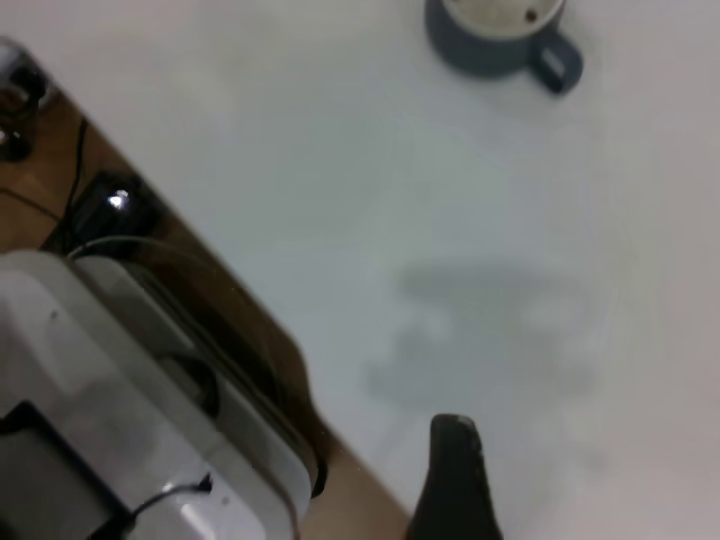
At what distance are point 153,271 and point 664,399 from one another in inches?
42.17

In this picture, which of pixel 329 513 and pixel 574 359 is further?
pixel 329 513

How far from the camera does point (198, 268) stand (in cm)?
135.9

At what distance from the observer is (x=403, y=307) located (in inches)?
20.27

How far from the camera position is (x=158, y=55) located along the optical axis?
1.731ft

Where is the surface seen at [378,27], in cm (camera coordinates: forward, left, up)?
(51.4, -1.8, 18.6)

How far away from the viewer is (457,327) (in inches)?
20.16

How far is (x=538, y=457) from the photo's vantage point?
50.8 cm

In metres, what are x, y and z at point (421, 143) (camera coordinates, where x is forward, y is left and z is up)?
(0.513, -0.050, 0.099)

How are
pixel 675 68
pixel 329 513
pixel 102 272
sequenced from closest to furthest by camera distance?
1. pixel 675 68
2. pixel 102 272
3. pixel 329 513

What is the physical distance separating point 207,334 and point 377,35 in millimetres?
907

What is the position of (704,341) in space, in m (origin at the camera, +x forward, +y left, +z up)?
(0.499, -0.253, -0.047)

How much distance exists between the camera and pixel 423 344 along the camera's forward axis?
51.4 centimetres

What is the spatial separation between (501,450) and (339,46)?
325mm

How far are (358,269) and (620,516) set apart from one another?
0.264 meters

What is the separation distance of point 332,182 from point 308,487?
2.479ft

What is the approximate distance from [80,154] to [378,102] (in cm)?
102.6

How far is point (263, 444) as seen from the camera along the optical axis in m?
1.151

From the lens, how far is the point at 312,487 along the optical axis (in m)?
1.183

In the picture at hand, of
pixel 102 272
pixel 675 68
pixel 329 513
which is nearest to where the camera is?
pixel 675 68

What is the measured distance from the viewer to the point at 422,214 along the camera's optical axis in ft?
1.684

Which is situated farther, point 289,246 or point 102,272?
point 102,272

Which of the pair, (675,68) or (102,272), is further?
(102,272)
